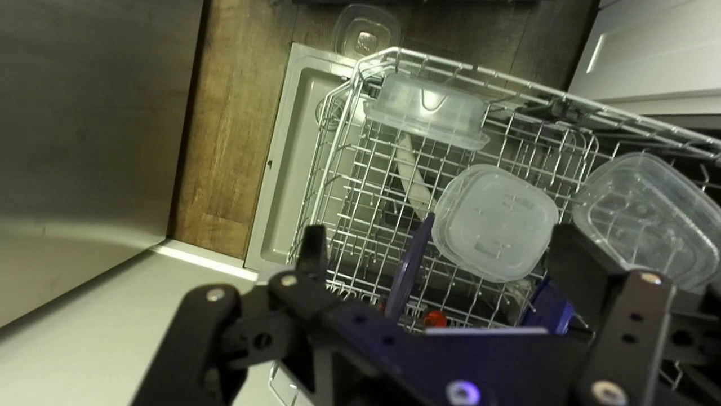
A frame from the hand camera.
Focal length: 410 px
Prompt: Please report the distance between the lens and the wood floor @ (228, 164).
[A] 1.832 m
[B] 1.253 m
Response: B

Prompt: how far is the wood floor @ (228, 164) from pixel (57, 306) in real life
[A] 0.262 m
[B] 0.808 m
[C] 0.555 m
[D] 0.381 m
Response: C

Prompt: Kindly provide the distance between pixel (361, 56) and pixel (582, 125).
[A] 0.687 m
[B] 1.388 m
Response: A

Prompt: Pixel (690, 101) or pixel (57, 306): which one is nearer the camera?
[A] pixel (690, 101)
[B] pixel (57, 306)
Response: A

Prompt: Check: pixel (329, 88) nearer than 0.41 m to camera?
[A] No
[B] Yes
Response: A

